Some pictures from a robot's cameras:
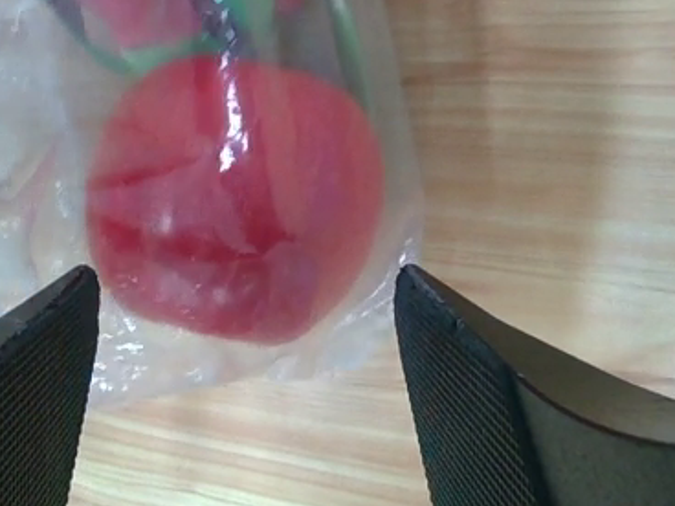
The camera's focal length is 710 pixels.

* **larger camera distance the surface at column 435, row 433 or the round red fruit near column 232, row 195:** the round red fruit near column 232, row 195
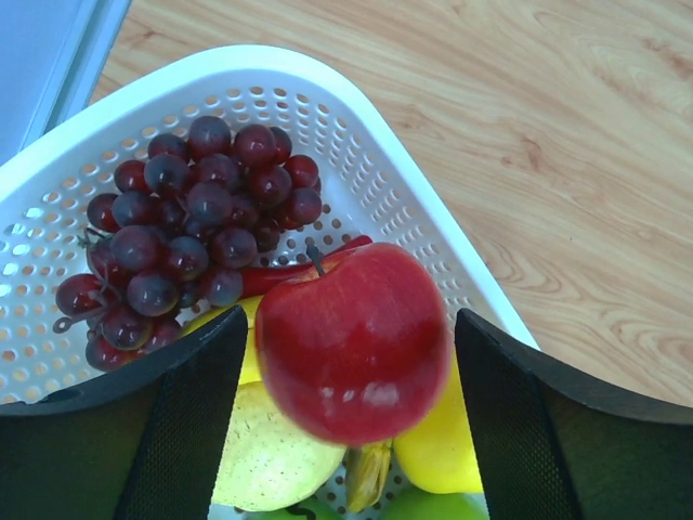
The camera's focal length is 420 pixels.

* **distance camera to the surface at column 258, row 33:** 0.281 m
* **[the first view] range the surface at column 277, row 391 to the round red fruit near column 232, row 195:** 0.099 m
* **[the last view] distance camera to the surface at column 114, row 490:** 0.068 m
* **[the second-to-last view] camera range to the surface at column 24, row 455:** 0.100 m
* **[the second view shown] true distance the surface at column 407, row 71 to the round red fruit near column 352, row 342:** 0.226 m
